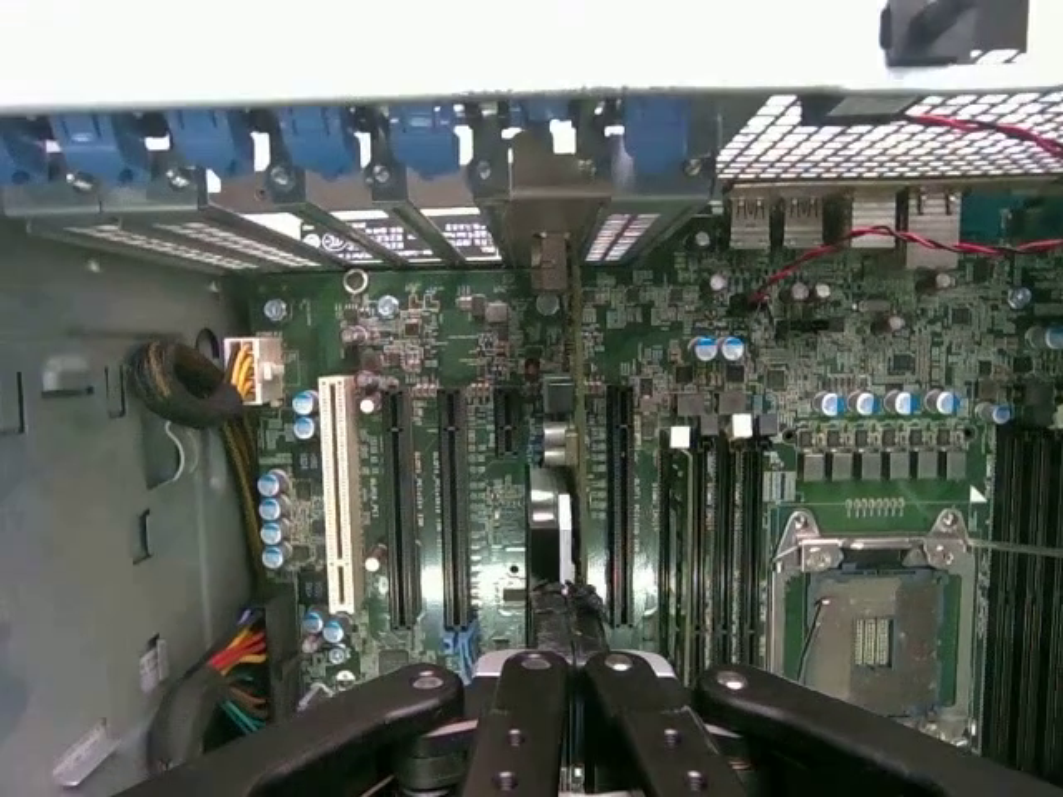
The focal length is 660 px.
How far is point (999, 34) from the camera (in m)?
0.086
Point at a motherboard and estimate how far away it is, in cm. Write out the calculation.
Pixel: (784, 457)
Edges: (258, 431), (995, 494)
Span in the image = sqrt((995 - 258)^2 + (494 - 431)^2) = 740 px
Physical span ≈ 27.4 cm
Depth = focal length * physical span / span in the image = 660 * 27.4 / 740 = 24.4 cm
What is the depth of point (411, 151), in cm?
11.9
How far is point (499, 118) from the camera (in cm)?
12.3
